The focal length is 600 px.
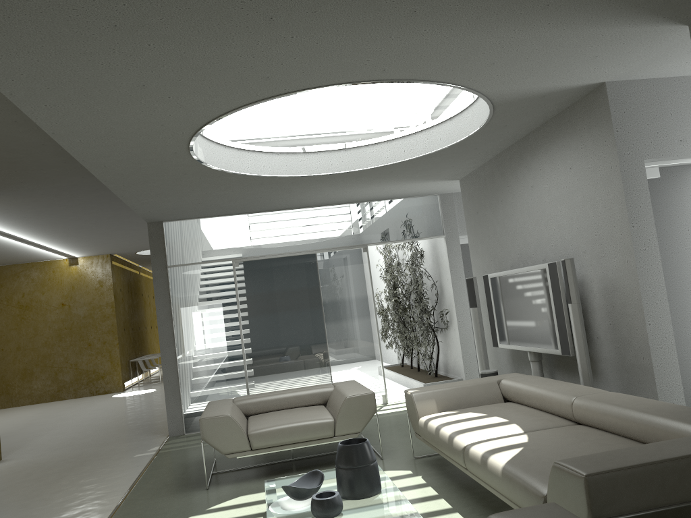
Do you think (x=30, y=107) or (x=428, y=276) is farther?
(x=428, y=276)

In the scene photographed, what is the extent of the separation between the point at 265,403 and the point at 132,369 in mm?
10982

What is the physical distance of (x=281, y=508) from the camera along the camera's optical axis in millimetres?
3494

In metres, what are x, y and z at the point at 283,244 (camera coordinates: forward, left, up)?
(7.87, 0.82, 0.19)

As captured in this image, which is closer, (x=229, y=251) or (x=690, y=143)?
(x=690, y=143)

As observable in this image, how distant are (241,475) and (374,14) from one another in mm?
3912

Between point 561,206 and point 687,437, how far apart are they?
2.87 metres

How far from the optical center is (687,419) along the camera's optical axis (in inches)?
112

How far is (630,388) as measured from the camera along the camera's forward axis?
4469mm

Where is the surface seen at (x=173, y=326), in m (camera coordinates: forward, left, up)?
(7.55, 2.17, -0.86)

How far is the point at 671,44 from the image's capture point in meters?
3.79

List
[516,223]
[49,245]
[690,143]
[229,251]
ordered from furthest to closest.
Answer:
[49,245]
[229,251]
[516,223]
[690,143]

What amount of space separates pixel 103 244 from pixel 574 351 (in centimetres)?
1053

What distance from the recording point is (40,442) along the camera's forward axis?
8.29 m

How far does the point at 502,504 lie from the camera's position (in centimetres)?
367

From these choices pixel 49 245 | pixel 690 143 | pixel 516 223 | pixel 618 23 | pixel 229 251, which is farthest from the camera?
pixel 49 245

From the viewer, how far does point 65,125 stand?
3851 millimetres

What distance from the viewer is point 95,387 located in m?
14.0

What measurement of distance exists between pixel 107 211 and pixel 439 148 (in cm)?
604

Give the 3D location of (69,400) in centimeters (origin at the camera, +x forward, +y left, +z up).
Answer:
(1374, 633, -325)

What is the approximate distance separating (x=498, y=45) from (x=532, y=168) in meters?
2.32

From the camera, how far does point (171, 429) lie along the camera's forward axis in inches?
293

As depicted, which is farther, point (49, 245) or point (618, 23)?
point (49, 245)
